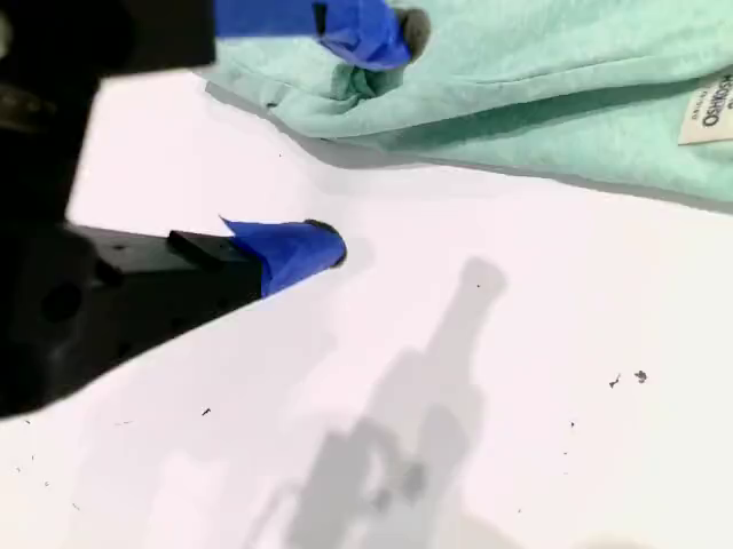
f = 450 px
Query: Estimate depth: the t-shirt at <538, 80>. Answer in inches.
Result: Roughly 4.9 inches.
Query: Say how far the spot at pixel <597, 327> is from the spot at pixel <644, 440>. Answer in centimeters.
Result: Roughly 2.9 centimeters.
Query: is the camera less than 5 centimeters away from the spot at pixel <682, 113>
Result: No.
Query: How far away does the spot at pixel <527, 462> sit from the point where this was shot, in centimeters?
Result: Roughly 12.3 centimeters.
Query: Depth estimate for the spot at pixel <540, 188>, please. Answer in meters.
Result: Roughly 0.134 meters.
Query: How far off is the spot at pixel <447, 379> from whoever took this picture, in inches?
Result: Roughly 5.5 inches.
